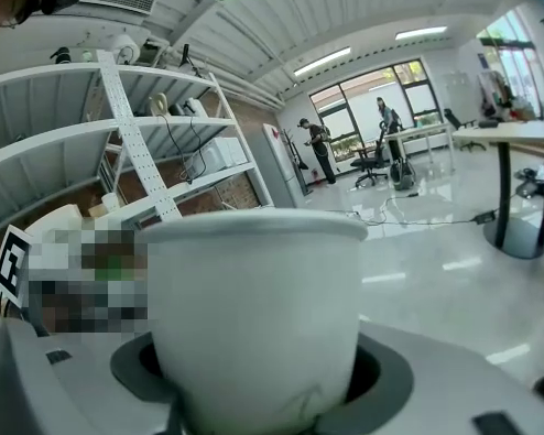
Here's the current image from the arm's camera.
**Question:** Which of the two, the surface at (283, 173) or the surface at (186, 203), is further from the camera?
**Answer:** the surface at (283, 173)

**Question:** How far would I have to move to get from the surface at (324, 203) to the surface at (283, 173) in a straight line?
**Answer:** around 1.00 m

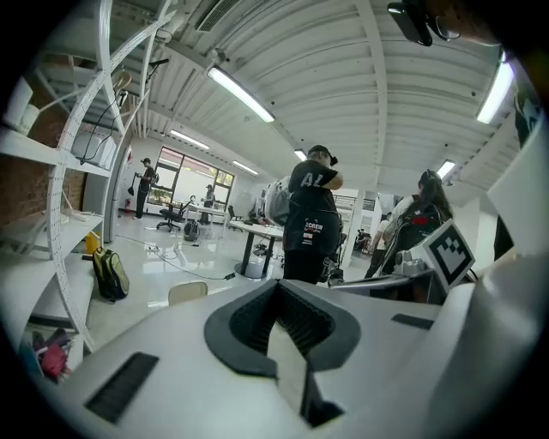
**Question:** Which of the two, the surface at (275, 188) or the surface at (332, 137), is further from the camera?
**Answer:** the surface at (332, 137)

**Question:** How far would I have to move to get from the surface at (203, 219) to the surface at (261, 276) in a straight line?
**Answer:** around 3.12 m

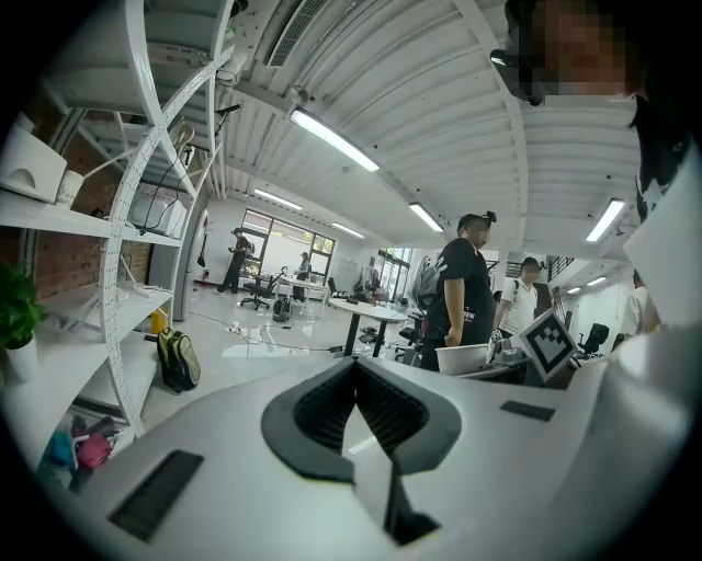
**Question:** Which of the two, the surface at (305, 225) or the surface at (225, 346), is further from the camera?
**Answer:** the surface at (305, 225)

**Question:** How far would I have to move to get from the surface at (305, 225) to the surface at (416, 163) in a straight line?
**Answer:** around 3.36 m

